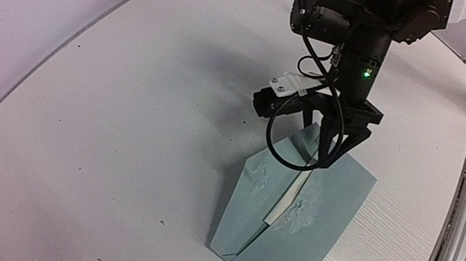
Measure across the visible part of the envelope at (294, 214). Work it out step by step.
Actual size ≈ 15.9 cm
Edge pixels: (241, 176), (334, 243)
Apparent size = sqrt((334 - 241)^2 + (243 - 176)^2) = 115 px
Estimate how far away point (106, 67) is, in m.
0.43
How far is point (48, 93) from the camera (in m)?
0.40
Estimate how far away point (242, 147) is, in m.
0.41
